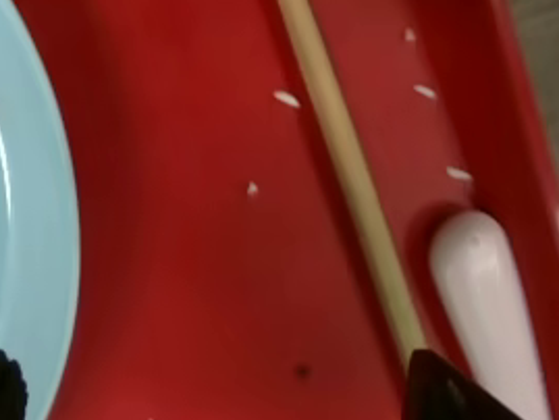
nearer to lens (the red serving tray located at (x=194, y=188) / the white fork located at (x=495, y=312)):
red serving tray
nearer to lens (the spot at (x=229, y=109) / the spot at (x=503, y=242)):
spot at (x=229, y=109)
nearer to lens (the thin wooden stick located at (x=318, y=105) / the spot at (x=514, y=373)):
thin wooden stick located at (x=318, y=105)
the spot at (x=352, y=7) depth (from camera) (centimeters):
15.8
